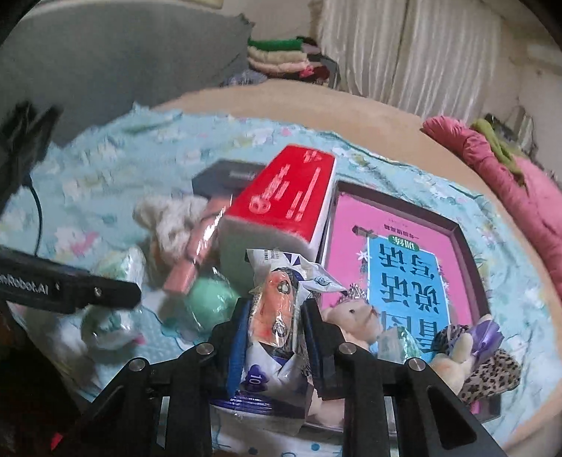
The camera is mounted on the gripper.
Q1. What is the depth value of the spot at pixel (270, 155)? Report lengths in m.
A1. Its depth is about 0.444m.

Q2. From where the camera stands, is the spot at pixel (235, 86) or the spot at pixel (300, 285) closer?
A2. The spot at pixel (300, 285).

Q3. From this vantage point, how far off is the spot at pixel (363, 272)? Report lengths in m.
A3. That's 0.234m.

Q4. Check whether the distance from the camera to the spot at pixel (214, 262) is below 0.4m.
A4. yes

Q5. For the spot at pixel (189, 102) and the spot at pixel (365, 307), whose distance to the camera is larger?
A5. Looks like the spot at pixel (189, 102).

